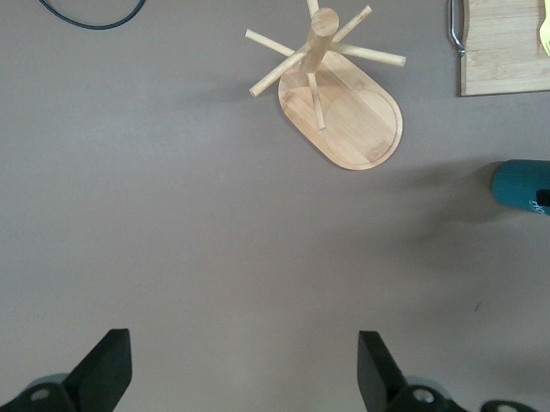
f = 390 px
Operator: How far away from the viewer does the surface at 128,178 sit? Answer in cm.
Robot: 64.9 centimetres
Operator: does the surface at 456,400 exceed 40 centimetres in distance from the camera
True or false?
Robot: True
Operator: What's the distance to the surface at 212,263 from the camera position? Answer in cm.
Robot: 66.9 centimetres
